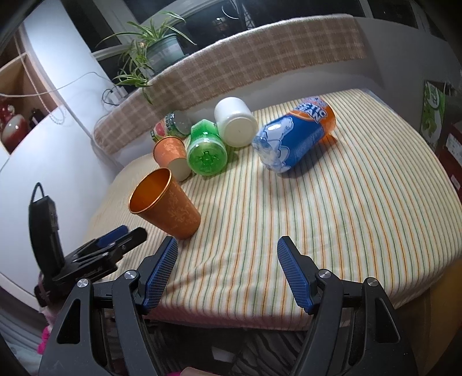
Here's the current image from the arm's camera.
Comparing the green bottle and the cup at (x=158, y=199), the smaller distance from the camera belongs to the cup.
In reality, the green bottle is 60 mm wide.
